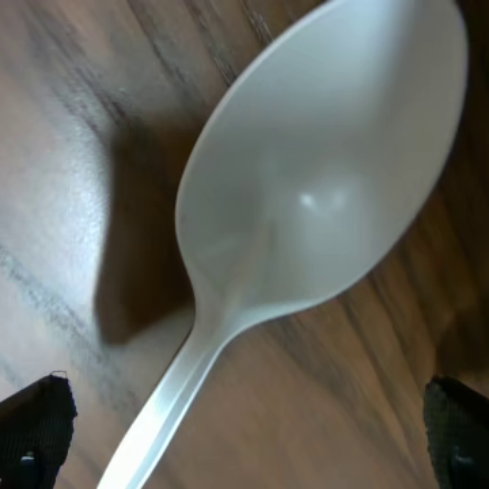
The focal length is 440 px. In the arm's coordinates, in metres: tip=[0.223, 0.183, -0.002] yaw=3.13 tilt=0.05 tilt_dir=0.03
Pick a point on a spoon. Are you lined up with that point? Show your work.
Spoon: at (319, 154)
Going straight down, the gripper lands at: (242, 366)
Offset right in the picture ~ 0.012 m
Offset up in the picture ~ 0.053 m
Picture right, in the arm's axes = (cos(yaw), sin(yaw)) = (cos(3.13), sin(3.13)) = (-1.000, 0.012)
Picture up, in the arm's axes = (-sin(yaw), cos(yaw)) = (-0.012, -1.000)
Move = offset right * picture right + offset up * picture up = 0.012 * (-1.000, 0.012) + 0.053 * (-0.012, -1.000) = (-0.013, -0.053) m
Goal = tip + move = (0.223, 0.183) + (-0.013, -0.053) = (0.210, 0.130) m
Distance to move = sqrt((-0.013)**2 + (-0.053)**2) = 0.055 m
Lined up (within 0.02 m)? 0.055 >= 0.02, so no
